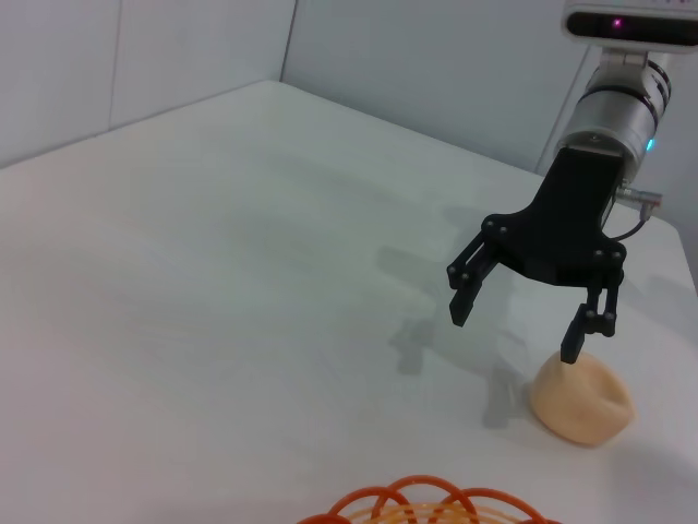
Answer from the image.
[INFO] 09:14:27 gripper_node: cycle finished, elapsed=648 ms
Checking: how far is the pastry at (584,401) from my camera right now? The camera is 41.3 cm from the pastry at (584,401).
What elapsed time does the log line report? 648 ms
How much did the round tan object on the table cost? The photo can't show its price, so I can't tell.
Do you think pixel (471,330) or pixel (176,319) is closer to the camera? Pixel (176,319) is closest.
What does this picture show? It shows a robotic gripper above a white table with a lumpy tan item and some orange looped strands at the bottom edge.
Looking at this photo, what's the depth of pixel (575,181)? Close to 42.4 cm.
How far off is pixel (620,149) from whoever took this picture? That's 43.1 cm.
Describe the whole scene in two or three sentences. A robot arm with a black two-fingered gripper hangs over a white table, near a small, rounded, tan object with a dimple. At the bottom edge, part of something made of looping orange strands is visible. Pale walls or panels stand behind the table.
